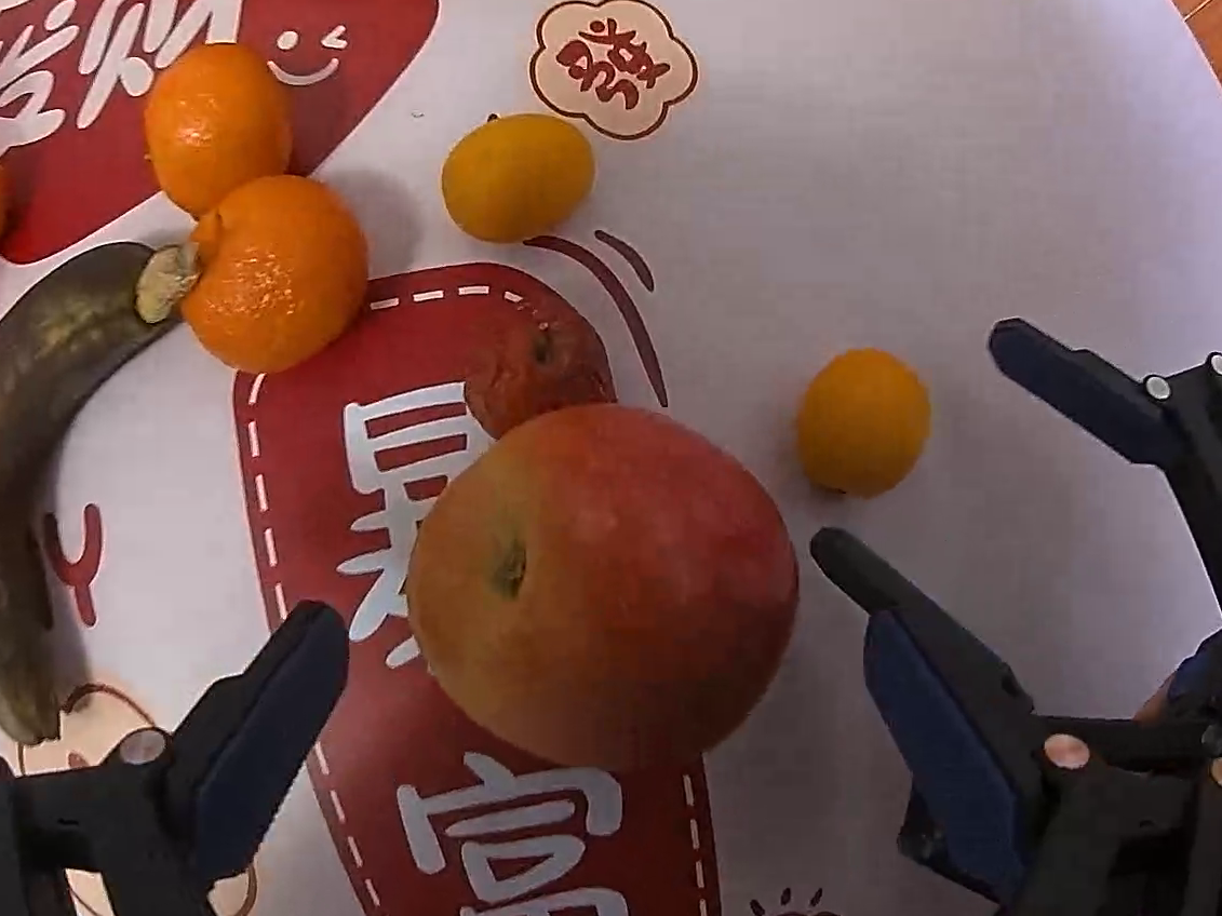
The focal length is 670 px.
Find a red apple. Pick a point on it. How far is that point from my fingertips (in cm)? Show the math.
Where the fingertips would meet: at (598, 600), depth ≈ 13.1 cm
Red apple: at (601, 589), depth ≈ 9.6 cm
Ahead = object depth − fingertip depth = 9.6 − 13.1 = -3.5 cm
Right of the fingertips ≈ 0.0 cm
Down from the fingertips ≈ -1.1 cm
Distance = √(ahead² + right² + down²) = √((-3.5)² + 0.0² + (-1.1)²) = 3.7 cm
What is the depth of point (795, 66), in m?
0.18
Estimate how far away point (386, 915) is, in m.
0.13
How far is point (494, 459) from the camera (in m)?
0.11
